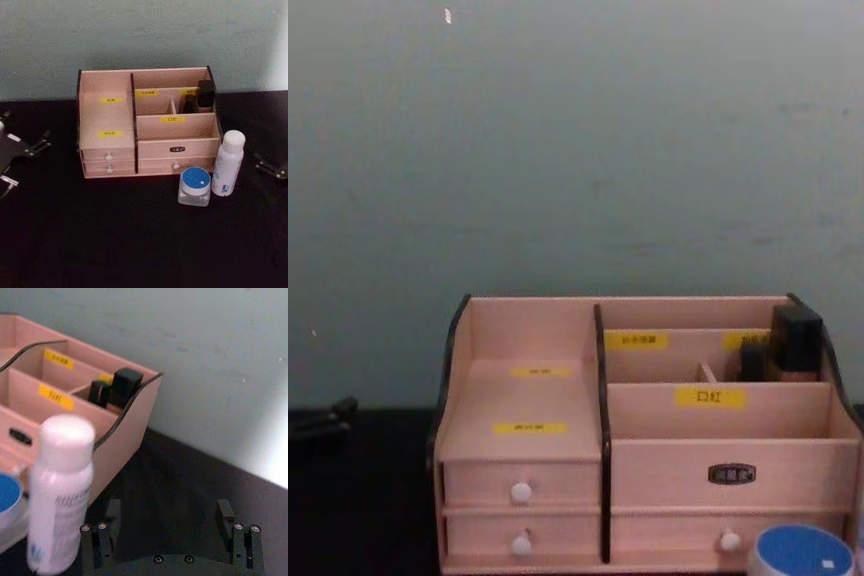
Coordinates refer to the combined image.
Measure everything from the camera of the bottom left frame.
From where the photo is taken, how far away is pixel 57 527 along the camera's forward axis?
181mm

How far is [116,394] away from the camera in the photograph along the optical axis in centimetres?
28.2

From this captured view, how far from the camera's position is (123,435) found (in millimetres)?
294

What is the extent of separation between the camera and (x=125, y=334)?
442 mm

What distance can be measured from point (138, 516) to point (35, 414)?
18.6cm

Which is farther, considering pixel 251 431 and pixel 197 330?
pixel 251 431

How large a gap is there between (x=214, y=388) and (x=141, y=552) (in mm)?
299

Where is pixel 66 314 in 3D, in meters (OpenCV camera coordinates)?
(-0.152, -0.231, 0.468)

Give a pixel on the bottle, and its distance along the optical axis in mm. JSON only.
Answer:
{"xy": [61, 492], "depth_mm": 162}

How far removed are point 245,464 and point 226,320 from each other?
0.27 m

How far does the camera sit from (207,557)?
26.9cm

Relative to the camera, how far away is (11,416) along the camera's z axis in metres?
0.25

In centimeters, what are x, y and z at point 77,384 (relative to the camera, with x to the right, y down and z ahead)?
(-9.6, -6.9, 34.5)

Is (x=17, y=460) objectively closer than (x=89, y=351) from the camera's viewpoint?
Yes

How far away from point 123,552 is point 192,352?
0.33 meters

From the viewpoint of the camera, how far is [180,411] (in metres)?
0.47

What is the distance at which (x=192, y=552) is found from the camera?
26.9 centimetres

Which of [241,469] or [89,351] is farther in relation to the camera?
[241,469]
